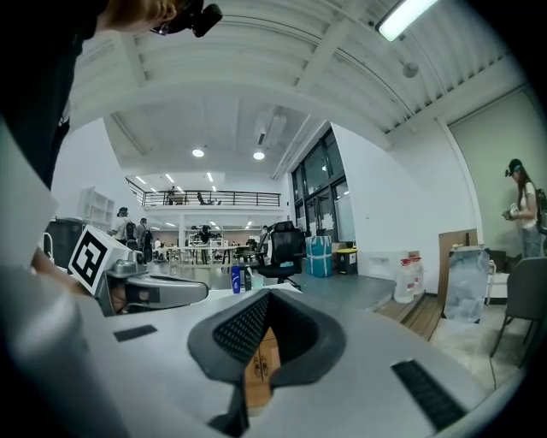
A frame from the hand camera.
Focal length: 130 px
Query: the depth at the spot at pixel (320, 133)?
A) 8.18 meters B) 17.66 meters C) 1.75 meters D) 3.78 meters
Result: D
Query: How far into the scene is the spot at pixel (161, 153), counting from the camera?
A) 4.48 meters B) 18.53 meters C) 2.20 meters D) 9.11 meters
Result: A
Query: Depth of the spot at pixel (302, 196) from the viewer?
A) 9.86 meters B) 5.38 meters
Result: B
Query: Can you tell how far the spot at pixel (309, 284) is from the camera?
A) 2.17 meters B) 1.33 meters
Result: A
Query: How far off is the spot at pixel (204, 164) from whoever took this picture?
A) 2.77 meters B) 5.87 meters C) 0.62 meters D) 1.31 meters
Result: B
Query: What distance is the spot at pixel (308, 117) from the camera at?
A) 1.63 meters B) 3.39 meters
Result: B
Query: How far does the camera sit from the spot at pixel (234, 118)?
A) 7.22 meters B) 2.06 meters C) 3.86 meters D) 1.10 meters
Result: C
